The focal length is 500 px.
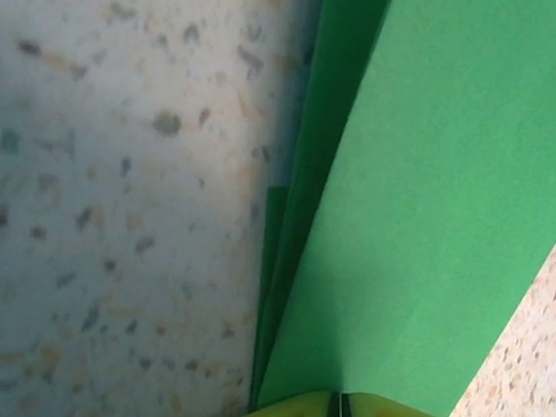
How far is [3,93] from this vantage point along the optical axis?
0.058 metres

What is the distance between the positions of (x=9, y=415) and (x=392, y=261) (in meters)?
0.063

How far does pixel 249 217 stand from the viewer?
7.8 cm

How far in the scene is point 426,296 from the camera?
0.100 metres

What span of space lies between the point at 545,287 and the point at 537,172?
0.122ft

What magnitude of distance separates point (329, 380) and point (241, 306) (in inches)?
0.94

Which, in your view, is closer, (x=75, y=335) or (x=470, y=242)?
(x=75, y=335)

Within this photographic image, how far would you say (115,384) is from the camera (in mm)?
70

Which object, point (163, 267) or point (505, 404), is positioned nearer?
point (163, 267)

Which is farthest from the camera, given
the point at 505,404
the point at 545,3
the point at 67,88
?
the point at 505,404

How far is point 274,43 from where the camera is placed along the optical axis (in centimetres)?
7.6

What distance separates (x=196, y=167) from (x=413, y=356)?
62 millimetres

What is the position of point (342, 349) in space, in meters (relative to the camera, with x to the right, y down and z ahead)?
(0.012, 0.026, 0.089)

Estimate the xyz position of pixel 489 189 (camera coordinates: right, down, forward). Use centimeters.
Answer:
(4.5, -0.4, 10.4)

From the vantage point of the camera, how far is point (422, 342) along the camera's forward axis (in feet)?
0.339

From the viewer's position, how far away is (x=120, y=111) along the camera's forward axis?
6.5 centimetres

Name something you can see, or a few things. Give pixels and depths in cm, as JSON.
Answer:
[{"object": "paper", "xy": [461, 183], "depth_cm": 9.6}]

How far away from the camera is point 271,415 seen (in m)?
0.077
